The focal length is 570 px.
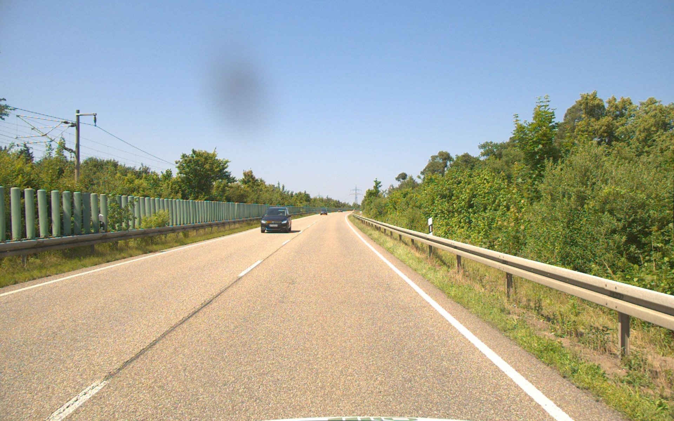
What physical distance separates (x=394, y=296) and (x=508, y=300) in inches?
77.0

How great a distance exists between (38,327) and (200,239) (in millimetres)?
20639

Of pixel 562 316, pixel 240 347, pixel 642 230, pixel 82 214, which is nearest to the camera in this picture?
pixel 240 347

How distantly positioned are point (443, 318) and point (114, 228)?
14850 mm

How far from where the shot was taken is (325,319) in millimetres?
8014

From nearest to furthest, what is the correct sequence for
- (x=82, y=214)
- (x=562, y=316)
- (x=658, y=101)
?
(x=562, y=316)
(x=82, y=214)
(x=658, y=101)

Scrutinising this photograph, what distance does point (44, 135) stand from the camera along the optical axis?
45.1m

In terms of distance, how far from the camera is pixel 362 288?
1099cm

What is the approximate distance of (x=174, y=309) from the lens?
8608mm

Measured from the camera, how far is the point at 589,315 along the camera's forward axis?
33.4ft

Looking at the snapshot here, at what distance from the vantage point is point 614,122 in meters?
64.7

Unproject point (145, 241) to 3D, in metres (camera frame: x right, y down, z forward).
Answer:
(-7.98, 1.33, 23.01)

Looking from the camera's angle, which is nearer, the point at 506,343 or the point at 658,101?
the point at 506,343

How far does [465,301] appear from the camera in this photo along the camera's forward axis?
9546mm

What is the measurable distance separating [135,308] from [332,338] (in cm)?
363

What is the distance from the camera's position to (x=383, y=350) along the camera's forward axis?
6.18 meters

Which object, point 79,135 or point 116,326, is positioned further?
point 79,135

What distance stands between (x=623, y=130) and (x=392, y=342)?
65.5 metres

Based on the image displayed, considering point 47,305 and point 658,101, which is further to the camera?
point 658,101

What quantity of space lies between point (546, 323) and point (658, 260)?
507 cm

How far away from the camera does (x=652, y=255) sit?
39.1ft

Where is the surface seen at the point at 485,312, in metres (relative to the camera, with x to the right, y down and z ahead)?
(2.14, 1.50, 8.49)

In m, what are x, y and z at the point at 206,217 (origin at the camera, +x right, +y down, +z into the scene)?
(-8.21, 0.59, 34.21)
